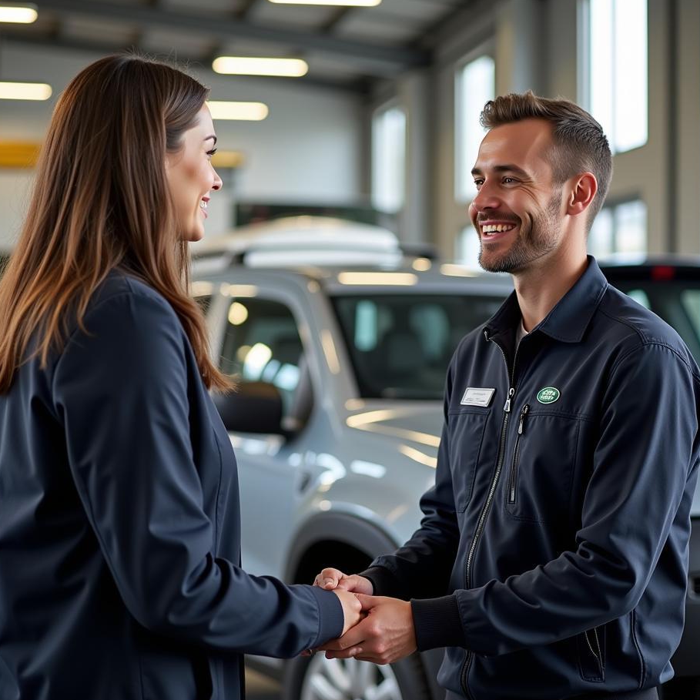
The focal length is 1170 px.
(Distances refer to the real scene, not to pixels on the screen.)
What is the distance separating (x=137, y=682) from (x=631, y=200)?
10034 millimetres

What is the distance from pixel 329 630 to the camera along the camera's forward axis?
1726 millimetres

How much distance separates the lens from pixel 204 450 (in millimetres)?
1595

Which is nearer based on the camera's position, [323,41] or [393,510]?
[393,510]

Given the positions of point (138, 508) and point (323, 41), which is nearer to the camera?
point (138, 508)

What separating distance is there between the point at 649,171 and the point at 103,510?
377 inches

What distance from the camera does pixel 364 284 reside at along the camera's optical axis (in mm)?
4205

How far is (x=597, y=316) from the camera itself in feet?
6.22

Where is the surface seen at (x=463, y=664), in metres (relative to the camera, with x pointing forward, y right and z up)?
(1.92, 0.19, -0.52)

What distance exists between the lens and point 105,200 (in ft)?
5.32

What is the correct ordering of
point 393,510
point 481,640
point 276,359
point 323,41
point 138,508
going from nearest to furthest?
point 138,508, point 481,640, point 393,510, point 276,359, point 323,41

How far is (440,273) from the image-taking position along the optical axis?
14.5ft

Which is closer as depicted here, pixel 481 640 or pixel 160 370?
pixel 160 370

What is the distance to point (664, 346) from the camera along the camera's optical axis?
177 centimetres

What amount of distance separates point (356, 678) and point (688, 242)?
726cm

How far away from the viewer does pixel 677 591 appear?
184 centimetres

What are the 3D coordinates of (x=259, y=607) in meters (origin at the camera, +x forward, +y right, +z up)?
(1.59, -0.12, -0.35)

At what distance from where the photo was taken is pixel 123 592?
1499 millimetres

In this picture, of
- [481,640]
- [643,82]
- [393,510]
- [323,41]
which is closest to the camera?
[481,640]

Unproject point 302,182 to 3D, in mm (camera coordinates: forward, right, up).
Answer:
(17439, -714, 2509)

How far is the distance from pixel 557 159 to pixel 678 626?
793 mm

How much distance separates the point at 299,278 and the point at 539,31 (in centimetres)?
906

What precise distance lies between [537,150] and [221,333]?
2676mm
